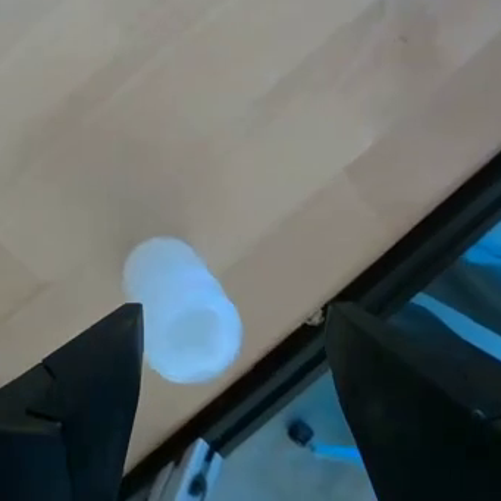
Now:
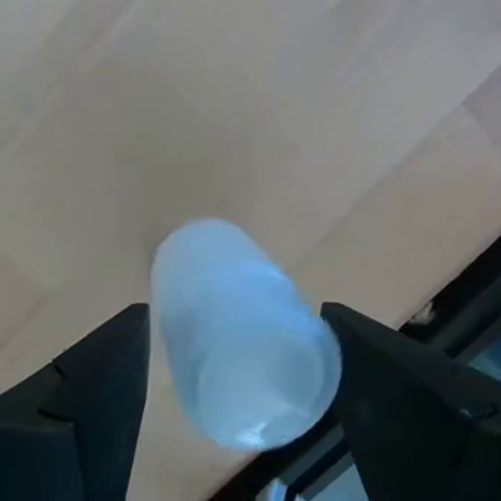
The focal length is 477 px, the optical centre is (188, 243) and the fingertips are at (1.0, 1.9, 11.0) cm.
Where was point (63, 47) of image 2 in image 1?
[76, 107]
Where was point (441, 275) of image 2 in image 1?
[328, 289]
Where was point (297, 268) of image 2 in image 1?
[224, 276]
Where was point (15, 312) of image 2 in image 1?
[18, 295]
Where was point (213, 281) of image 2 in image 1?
[164, 279]
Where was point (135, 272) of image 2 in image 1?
[110, 273]
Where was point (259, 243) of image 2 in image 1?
[199, 256]
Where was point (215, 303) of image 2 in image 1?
[164, 292]
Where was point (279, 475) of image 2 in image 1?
[204, 434]
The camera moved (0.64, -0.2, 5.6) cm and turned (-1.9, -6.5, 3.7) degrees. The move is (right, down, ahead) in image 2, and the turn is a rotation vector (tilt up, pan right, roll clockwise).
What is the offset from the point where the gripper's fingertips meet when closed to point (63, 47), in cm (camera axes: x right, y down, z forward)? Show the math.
Match in image 1: (76, 107)
Lens distortion: small
With the camera's turn undone = (76, 107) rotated by (1.9, 6.5, -3.7) degrees = (122, 98)
Parallax in x = 122 − 63 = 59 px
Pixels from centre = 122 − 188 = -66 px
Depth = (focal length × move right − pixels from centre × move ahead) ÷ parallax = (477 × 0.64 − (-66) × 5.6) ÷ 59 = (305.28 − (-369.6)) ÷ 59 = 674.88 ÷ 59 = 11.4 cm
Right of the camera = (x − centre x) × depth ÷ focal length = (63 − 188) × 11.4 ÷ 477 = -3.0 cm
Down from the camera = (y − centre y) × depth ÷ focal length = (47 − 243) × 11.4 ÷ 477 = -4.7 cm
Offset = (right, down, depth) − fingertips = (-3.0, -4.7, 11.4) − (1.0, 1.9, 11.0) = (-4.0, -6.6, 0.4) cm
Is that point where the fingertips would close? no
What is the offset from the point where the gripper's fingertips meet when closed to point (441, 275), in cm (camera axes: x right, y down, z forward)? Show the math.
Match in image 1: (328, 289)
Lens distortion: small
With the camera's turn undone = (328, 289) rotated by (1.9, 6.5, -3.7) degrees = (391, 263)
Parallax in x = 391 − 441 = -50 px
Pixels from centre = 391 − 188 = 203 px
Depth = (focal length × move right − pixels from centre × move ahead) ÷ parallax = (477 × 0.64 − 203 × 5.6) ÷ (-50) = (305.28 − 1136.8) ÷ (-50) = -831.52 ÷ (-50) = 16.6 cm
Right of the camera = (x − centre x) × depth ÷ focal length = (441 − 188) × 16.6 ÷ 477 = 8.8 cm
Down from the camera = (y − centre y) × depth ÷ focal length = (275 − 243) × 16.6 ÷ 477 = 1.1 cm
Offset = (right, down, depth) − fingertips = (8.8, 1.1, 16.6) − (1.0, 1.9, 11.0) = (7.8, -0.8, 5.6) cm
Is that point where the fingertips would close? no
